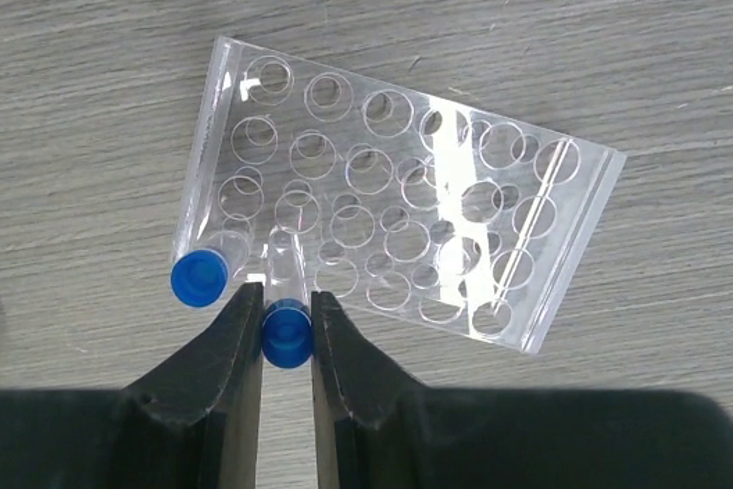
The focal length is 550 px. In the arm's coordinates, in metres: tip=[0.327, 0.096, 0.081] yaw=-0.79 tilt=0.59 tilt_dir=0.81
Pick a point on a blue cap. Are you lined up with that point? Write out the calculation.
Blue cap: at (200, 274)
Where the gripper would land: (286, 303)
Gap right in the image ≈ -0.019 m
Gap up in the image ≈ 0.015 m
Image right, in the arm's axes = (cos(yaw), sin(yaw)) = (cos(-0.79), sin(-0.79)) = (0.704, -0.710)
Image up, in the arm's axes = (-sin(yaw), cos(yaw)) = (0.710, 0.704)
Move = gap right × image right + gap up × image up = -0.019 × (0.704, -0.710) + 0.015 × (0.710, 0.704) = (-0.003, 0.024) m
New position = tip + move = (0.327, 0.096) + (-0.003, 0.024) = (0.324, 0.120) m
Length of the move = √((-0.003)² + 0.024²) = 0.024 m
Lined up (within 0.02 m)? 0.024 ≥ 0.02, so no
